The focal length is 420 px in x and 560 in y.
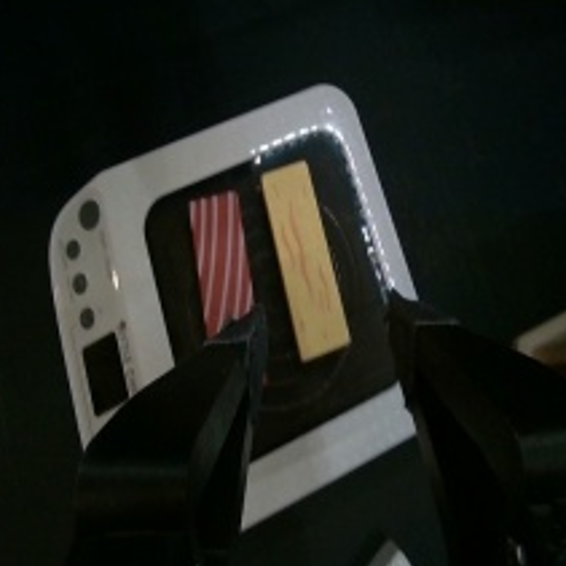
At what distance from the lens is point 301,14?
273 millimetres

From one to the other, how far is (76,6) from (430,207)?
0.804 ft

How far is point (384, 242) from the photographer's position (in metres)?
0.228

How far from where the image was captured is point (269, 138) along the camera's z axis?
0.237m

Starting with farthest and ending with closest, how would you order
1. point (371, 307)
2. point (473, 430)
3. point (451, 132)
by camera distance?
point (451, 132)
point (371, 307)
point (473, 430)

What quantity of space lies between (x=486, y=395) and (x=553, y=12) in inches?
11.62

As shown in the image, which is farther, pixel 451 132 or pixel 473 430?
pixel 451 132

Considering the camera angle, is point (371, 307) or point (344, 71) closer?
point (371, 307)

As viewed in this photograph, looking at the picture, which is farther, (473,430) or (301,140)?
(301,140)

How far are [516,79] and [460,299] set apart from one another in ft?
0.399

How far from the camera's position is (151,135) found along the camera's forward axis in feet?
0.836

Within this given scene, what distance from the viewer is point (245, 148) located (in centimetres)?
23.6

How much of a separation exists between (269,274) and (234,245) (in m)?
0.023

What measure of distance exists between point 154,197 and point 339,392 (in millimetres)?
125

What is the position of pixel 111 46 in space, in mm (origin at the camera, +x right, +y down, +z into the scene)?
(-108, -112, 267)

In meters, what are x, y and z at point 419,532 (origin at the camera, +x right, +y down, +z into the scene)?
(0.076, 0.104, 0.231)

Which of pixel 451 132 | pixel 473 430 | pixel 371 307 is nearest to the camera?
pixel 473 430

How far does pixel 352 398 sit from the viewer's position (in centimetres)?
21.4

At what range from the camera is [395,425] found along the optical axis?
21.1cm

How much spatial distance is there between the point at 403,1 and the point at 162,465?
0.283 m

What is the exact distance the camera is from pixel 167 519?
7.2 centimetres

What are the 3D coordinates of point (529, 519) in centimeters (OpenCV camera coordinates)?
(4.1, 3.0, 6.8)

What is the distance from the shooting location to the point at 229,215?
218 millimetres
